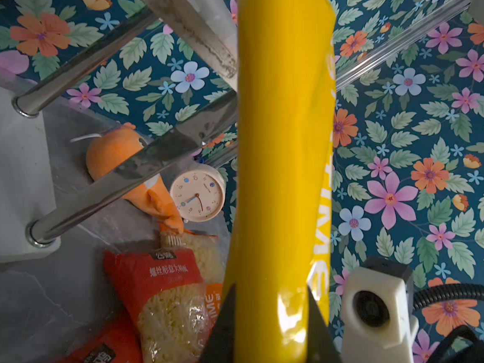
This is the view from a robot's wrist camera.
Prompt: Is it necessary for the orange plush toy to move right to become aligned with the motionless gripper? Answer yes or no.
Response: Yes.

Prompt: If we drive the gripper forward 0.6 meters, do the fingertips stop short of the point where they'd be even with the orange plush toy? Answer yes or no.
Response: No.

